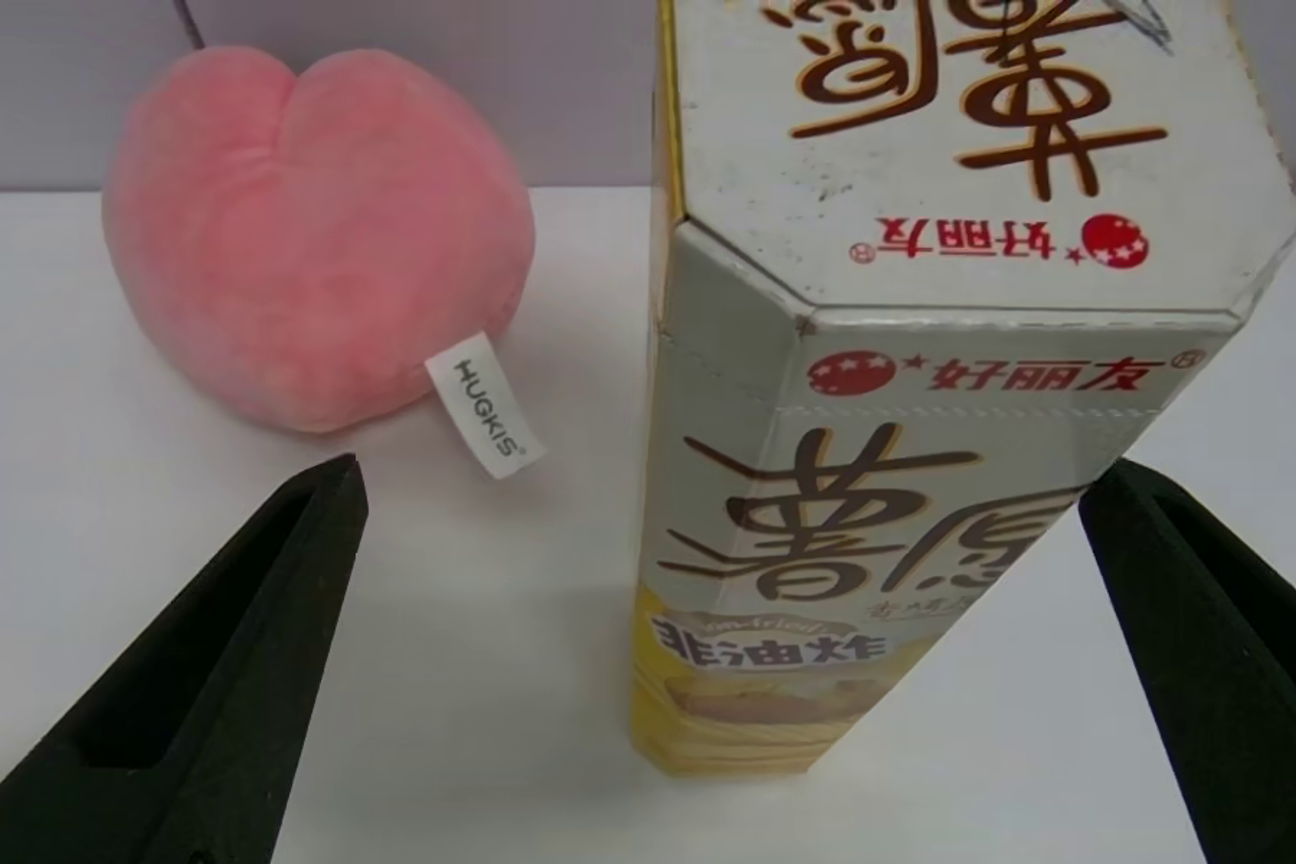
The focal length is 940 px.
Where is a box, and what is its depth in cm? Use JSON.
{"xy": [974, 210], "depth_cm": 8.4}
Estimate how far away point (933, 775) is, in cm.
27.4
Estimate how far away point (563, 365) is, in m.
0.330
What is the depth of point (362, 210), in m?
0.256
